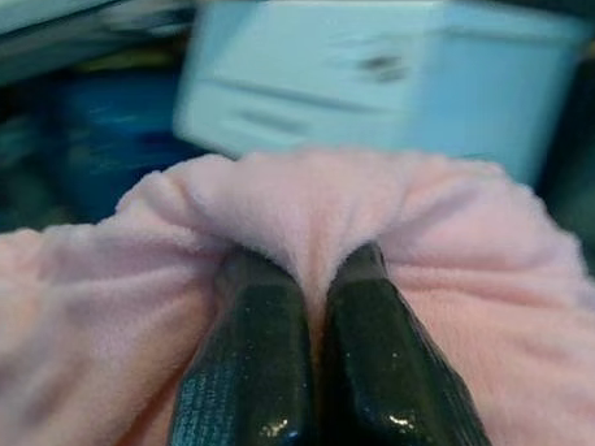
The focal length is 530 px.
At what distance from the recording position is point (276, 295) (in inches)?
2.85

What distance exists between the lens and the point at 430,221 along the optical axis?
11.3cm

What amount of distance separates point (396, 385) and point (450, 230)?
59 mm

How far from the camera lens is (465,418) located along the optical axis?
0.205ft

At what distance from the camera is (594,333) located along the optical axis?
106 mm

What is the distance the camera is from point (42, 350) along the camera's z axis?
0.340 feet

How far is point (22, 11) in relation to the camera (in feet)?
2.802

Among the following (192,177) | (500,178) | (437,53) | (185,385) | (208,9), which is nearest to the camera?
(185,385)

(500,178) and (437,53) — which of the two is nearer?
(500,178)

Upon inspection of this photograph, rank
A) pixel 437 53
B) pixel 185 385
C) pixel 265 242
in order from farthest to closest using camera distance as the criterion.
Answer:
1. pixel 437 53
2. pixel 265 242
3. pixel 185 385

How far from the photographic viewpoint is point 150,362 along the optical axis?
0.301 ft

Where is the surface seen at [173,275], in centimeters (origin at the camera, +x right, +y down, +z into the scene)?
(-2.4, 1.0, 10.1)

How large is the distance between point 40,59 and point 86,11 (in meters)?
0.118

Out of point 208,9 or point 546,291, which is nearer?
point 546,291

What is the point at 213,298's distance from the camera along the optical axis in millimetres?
96

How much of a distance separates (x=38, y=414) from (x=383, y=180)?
79mm

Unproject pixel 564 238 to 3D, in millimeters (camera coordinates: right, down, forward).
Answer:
(61, 4, 127)

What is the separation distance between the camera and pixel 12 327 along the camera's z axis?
115mm

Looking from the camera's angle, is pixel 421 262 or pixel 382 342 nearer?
pixel 382 342

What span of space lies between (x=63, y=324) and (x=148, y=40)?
2.982 ft

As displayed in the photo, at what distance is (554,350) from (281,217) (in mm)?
57

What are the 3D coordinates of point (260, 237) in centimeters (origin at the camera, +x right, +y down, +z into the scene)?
(-0.6, 0.2, 8.8)

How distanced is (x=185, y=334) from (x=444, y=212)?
6.0 cm
